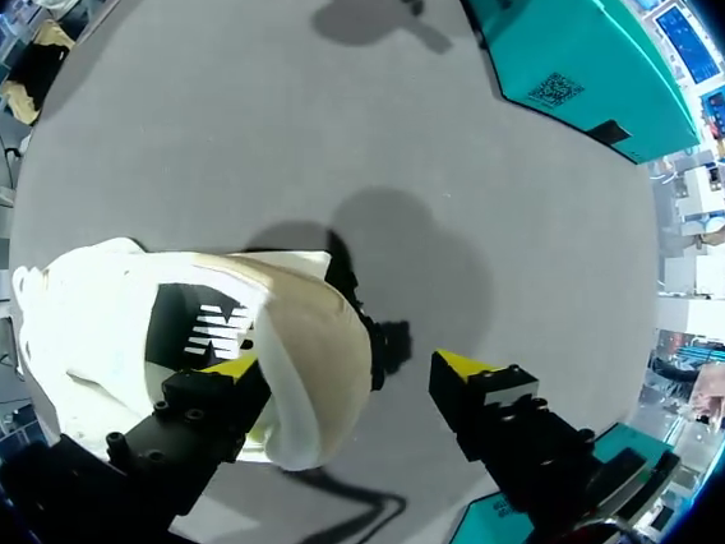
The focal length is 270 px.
Prompt: Give me the depth of point (384, 88). [metres]
Response: 0.172

Prompt: Does point (494, 406) lie farther from the camera than point (179, 160)?
Response: No

Prompt: Work out how far point (148, 204) is from the camera's viewpoint. [metres]
Response: 0.151

